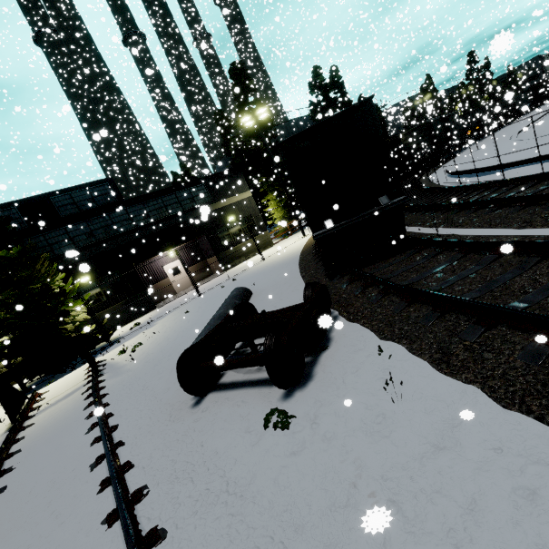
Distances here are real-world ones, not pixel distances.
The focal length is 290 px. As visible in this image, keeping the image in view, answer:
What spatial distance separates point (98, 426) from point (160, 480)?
3.30m

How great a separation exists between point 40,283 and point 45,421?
9816mm

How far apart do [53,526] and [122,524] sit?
64.3 inches

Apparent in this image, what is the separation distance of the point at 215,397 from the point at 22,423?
7297mm

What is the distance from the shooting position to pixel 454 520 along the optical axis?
7.07 ft

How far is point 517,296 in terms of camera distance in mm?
4259

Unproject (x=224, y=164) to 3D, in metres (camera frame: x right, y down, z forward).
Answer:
(-7.53, -16.59, 44.37)

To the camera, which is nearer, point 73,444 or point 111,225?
point 73,444

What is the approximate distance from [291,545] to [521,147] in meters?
24.3

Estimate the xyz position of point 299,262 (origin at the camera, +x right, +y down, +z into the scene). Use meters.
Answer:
(1.27, -0.58, 14.40)

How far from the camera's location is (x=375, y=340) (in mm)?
4961

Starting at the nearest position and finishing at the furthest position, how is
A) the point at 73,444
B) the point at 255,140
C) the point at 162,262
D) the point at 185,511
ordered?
the point at 185,511 < the point at 73,444 < the point at 162,262 < the point at 255,140

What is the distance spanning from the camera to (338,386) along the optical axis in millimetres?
4239

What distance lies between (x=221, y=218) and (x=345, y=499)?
23896mm

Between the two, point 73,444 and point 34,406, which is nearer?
point 73,444

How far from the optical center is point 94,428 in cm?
615

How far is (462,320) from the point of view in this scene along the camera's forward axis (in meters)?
4.24

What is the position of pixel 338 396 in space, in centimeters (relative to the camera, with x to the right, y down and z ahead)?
(89, 171, 404)

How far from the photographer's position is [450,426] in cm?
288

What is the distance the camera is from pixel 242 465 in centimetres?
360

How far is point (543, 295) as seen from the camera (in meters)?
4.00

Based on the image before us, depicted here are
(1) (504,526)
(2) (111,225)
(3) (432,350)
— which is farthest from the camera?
(2) (111,225)

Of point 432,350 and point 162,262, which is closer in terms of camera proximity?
point 432,350
